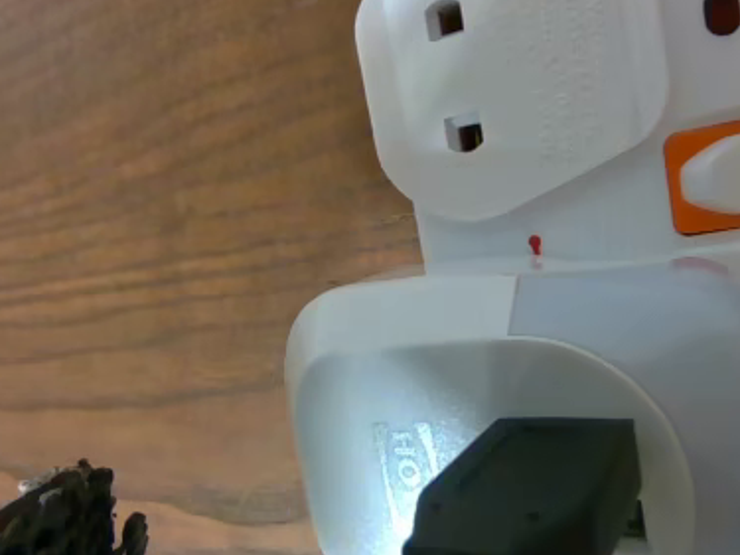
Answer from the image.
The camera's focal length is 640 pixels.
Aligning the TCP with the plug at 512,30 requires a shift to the right.
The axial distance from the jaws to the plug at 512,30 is 1.3 in.
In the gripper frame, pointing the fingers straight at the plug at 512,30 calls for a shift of 0.6 in to the right and 2.5 in up.
